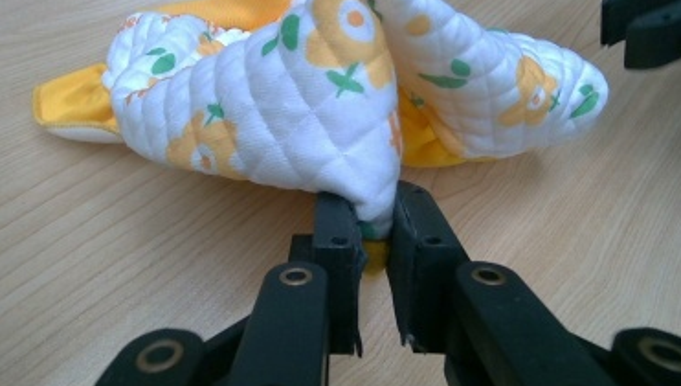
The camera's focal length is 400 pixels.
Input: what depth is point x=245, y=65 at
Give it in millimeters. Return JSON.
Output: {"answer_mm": 95}
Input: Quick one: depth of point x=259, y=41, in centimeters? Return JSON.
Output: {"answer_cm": 9.4}
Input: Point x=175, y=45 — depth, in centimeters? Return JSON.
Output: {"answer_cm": 16.8}
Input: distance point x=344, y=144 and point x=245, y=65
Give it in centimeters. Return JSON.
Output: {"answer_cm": 3.1}
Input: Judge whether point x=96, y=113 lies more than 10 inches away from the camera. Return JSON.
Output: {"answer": false}
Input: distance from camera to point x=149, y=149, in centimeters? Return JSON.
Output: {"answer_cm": 12.7}
